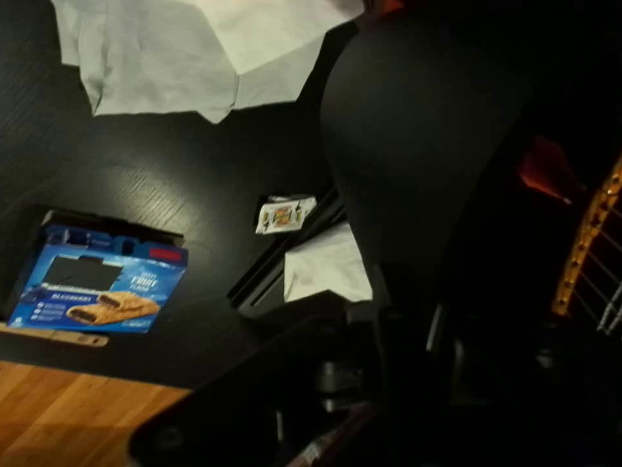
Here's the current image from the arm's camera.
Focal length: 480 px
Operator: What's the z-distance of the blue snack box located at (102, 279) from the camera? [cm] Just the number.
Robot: 64.9
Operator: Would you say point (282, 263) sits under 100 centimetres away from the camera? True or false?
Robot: True.
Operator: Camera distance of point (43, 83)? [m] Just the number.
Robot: 0.500
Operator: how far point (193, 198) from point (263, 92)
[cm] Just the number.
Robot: 18.4
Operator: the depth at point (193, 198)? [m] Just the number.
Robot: 0.687
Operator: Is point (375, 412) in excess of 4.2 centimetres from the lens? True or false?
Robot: True.
